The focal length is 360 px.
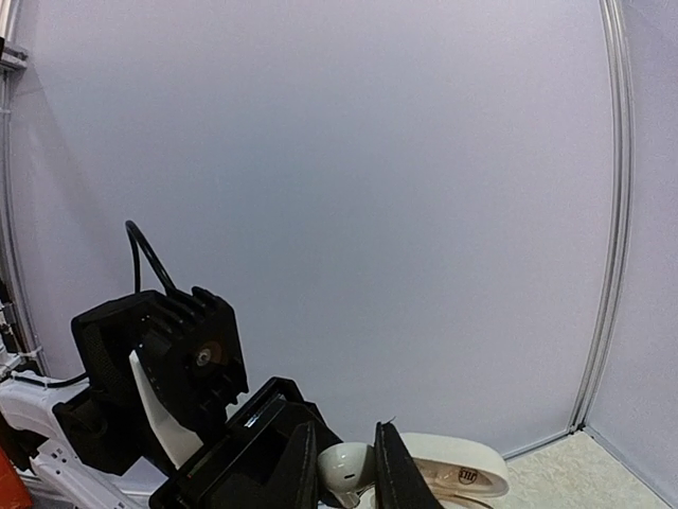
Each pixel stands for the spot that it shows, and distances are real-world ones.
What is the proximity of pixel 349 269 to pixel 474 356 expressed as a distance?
0.264 meters

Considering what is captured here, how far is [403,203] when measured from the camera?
476mm

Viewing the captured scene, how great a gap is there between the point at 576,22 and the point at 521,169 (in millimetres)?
323

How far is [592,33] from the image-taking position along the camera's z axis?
0.470 meters

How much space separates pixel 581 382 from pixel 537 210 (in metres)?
0.418

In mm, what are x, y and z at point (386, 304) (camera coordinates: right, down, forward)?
(64, 73, 502)

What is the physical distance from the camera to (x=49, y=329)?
419 millimetres

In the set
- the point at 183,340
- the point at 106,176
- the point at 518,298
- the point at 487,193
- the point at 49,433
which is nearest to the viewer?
the point at 183,340

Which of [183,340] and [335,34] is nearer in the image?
[183,340]

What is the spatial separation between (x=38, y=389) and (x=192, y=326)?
0.290 meters

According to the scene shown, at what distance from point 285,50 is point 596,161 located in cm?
55.0

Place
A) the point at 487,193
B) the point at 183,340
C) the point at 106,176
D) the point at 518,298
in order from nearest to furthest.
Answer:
the point at 183,340 → the point at 106,176 → the point at 487,193 → the point at 518,298

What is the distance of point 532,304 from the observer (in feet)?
1.813

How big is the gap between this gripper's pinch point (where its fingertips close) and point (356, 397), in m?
0.464

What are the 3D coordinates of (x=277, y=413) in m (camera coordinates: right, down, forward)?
(-0.030, 0.075, 0.157)

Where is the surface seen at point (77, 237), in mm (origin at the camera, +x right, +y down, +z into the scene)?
(-360, -22, 405)

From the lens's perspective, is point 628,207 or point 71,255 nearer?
point 71,255

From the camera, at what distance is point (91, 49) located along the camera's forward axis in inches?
13.81

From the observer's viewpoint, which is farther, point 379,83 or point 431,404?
point 431,404

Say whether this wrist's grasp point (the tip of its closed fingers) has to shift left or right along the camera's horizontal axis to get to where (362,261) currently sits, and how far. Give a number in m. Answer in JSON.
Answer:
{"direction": "right", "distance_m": 0.028}

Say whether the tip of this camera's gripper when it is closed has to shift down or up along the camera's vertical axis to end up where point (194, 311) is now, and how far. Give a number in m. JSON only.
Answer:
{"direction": "up", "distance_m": 0.033}

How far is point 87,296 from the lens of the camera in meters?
0.423

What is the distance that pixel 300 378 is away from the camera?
502mm

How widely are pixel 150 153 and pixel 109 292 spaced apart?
198 mm

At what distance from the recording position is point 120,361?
0.591 ft

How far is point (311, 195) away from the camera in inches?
17.84

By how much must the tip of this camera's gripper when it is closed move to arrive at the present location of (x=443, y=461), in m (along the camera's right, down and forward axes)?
(0.032, 0.014, 0.006)
